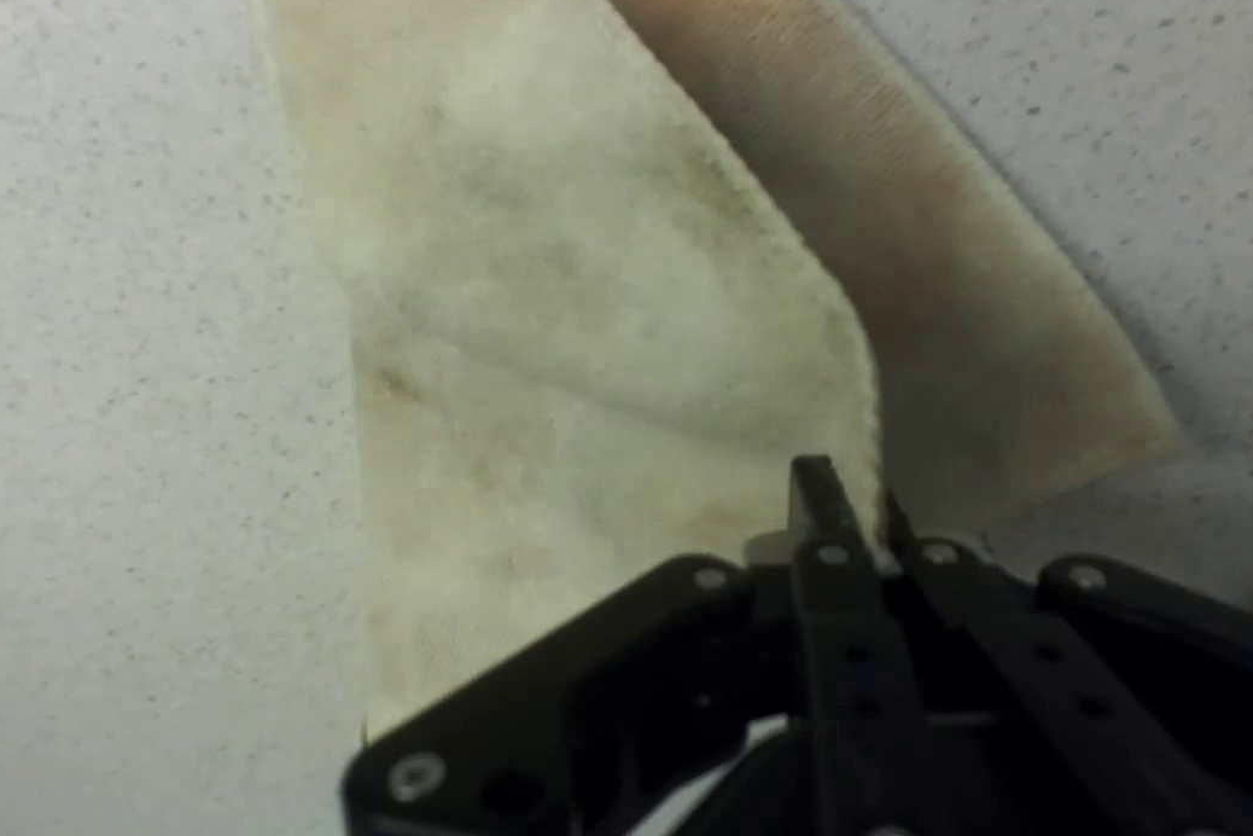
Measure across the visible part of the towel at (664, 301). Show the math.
True span: about 18.5 cm
Endpoints: (353, 346), (1053, 246)
Span in pixels = sqrt((1053 - 353)^2 + (346 - 246)^2) = 707 px
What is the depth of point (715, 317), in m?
0.211
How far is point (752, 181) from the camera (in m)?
0.196
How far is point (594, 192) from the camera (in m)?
0.212
